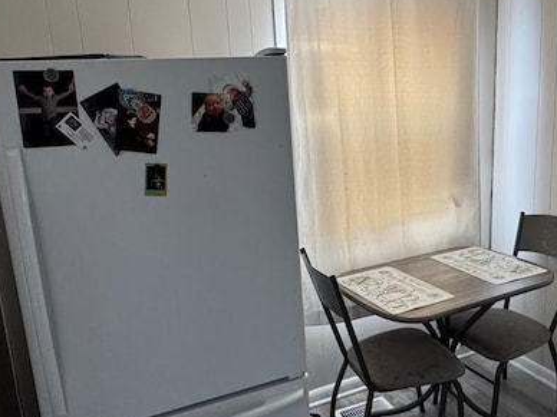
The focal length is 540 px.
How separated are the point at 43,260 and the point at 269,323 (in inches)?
24.7

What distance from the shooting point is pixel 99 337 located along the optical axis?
1423 millimetres

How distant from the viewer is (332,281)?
1.90 m

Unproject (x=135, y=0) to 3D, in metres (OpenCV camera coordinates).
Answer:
(-0.53, -0.78, 2.07)

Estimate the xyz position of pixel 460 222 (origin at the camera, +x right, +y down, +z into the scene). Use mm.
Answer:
(967, 76, 2772)

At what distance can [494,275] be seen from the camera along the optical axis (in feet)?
7.40

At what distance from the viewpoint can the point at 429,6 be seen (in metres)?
2.48

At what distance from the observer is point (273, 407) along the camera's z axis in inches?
64.5

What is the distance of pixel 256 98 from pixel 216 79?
12 cm

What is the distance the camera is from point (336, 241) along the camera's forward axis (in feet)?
8.20

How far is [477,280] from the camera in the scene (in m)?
2.23

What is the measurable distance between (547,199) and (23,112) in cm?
231

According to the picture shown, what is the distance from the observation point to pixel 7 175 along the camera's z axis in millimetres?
1301

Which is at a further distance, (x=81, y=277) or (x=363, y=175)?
(x=363, y=175)

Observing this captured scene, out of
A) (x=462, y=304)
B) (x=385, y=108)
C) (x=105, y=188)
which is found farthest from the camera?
(x=385, y=108)

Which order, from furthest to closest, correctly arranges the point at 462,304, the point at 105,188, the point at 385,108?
the point at 385,108, the point at 462,304, the point at 105,188

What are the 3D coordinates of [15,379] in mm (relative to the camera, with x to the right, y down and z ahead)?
(-980, 641, 2119)

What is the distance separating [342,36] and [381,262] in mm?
1081

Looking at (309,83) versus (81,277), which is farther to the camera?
(309,83)

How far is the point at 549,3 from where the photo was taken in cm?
239

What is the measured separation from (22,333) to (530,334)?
2.09 meters

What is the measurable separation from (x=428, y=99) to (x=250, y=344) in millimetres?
1577
